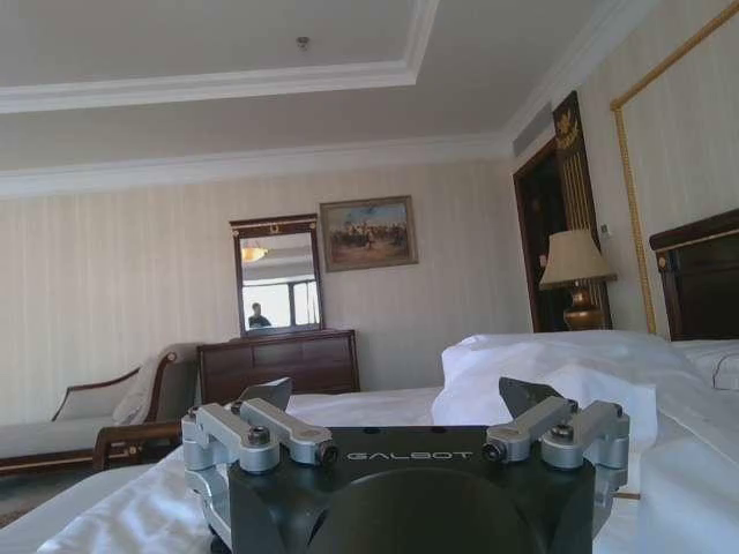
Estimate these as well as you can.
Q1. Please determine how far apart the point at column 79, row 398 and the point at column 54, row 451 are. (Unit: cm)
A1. It's about 75.2 cm.

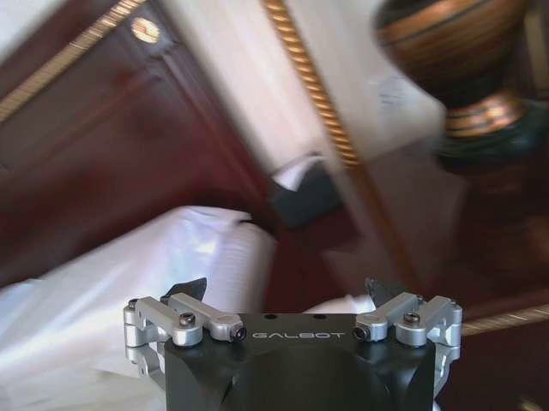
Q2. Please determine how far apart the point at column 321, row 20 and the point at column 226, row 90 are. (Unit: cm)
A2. It's about 27.5 cm.

